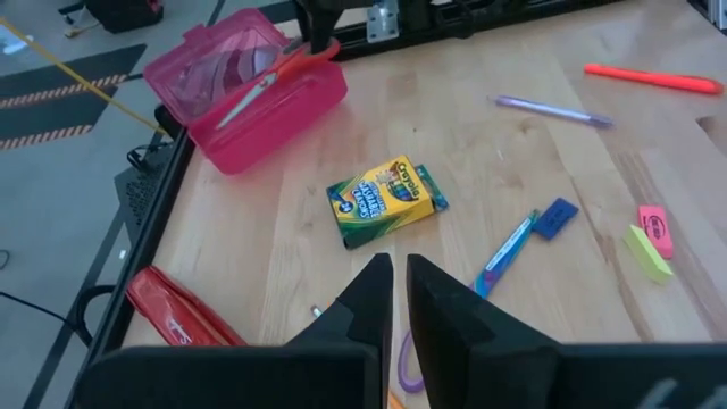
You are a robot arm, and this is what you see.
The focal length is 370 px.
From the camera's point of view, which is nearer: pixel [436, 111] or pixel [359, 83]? Pixel [436, 111]
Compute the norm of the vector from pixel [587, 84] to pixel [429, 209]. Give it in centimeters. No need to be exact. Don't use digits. Twenty-six centimetres
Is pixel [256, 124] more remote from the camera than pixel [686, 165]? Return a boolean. True
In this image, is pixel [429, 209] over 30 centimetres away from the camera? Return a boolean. True
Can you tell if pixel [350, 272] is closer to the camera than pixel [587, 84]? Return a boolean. True
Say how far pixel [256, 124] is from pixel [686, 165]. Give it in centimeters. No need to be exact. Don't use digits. Forty-seven centimetres
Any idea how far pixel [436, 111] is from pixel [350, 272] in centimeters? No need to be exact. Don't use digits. Twenty-four centimetres
